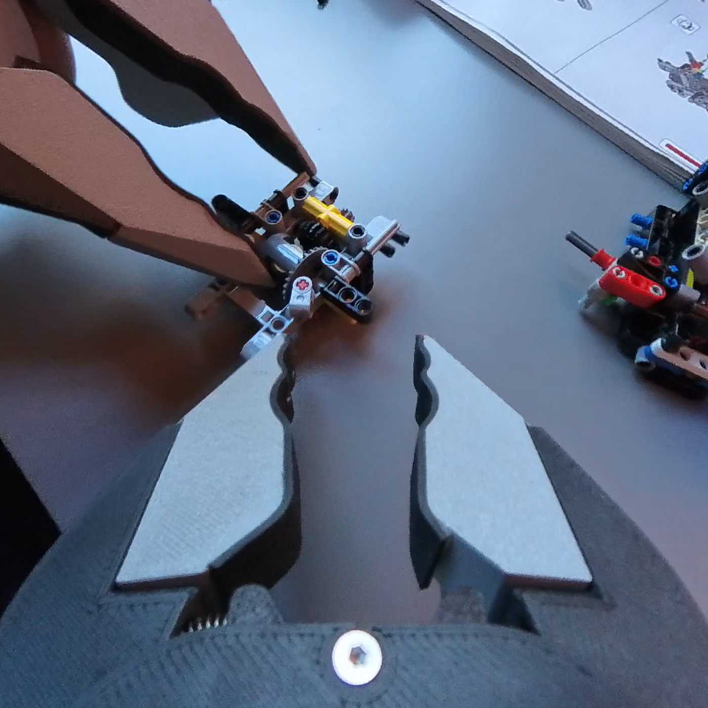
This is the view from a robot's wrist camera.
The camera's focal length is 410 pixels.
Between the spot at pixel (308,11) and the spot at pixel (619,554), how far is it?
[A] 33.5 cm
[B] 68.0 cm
A
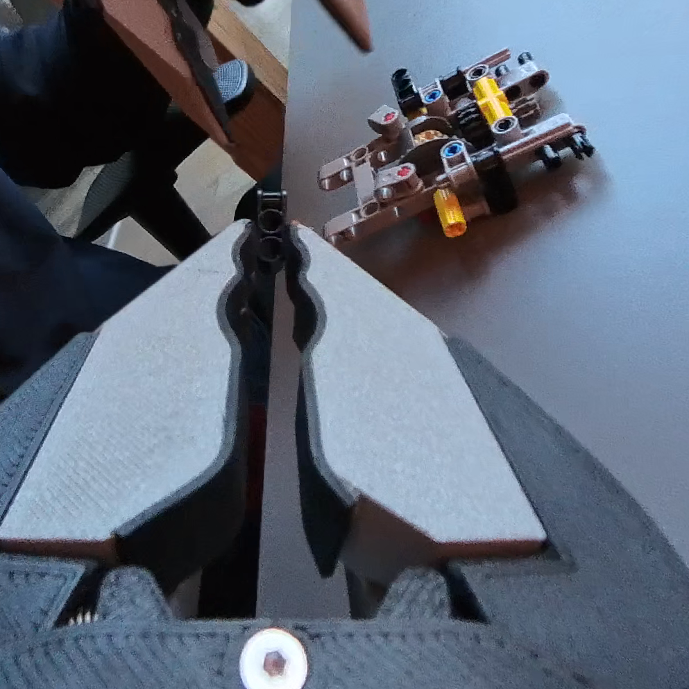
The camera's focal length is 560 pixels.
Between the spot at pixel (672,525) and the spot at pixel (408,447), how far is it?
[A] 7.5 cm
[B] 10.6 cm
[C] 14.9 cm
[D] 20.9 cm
A
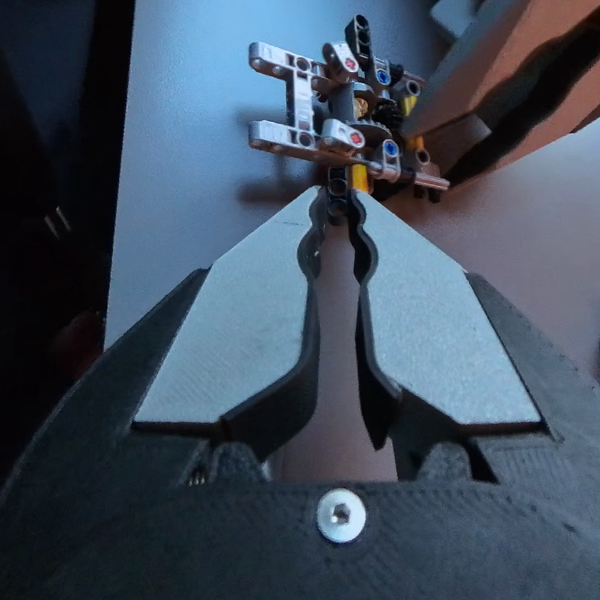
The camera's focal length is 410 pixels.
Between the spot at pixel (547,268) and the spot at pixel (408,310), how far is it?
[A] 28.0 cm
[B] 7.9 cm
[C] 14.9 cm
C
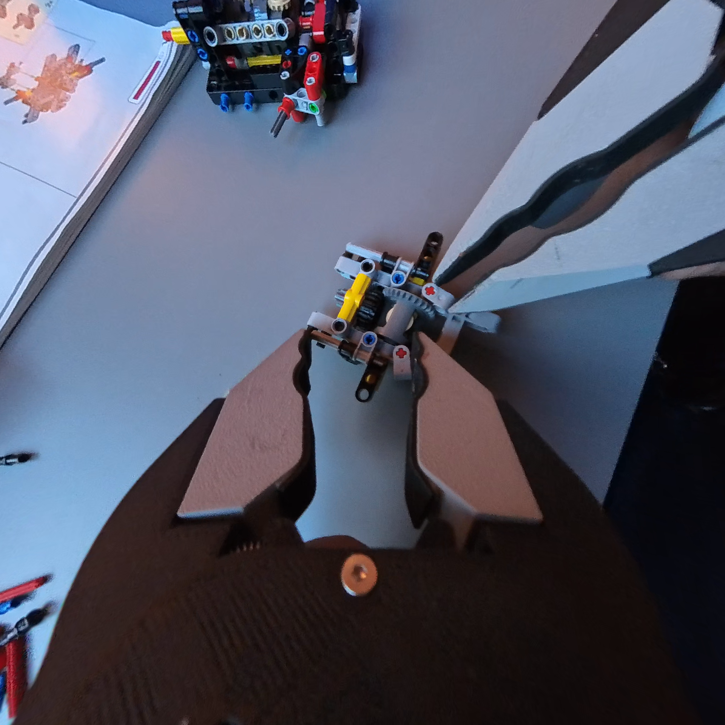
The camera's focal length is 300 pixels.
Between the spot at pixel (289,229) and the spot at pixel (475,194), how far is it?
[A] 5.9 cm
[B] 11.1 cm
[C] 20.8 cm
B
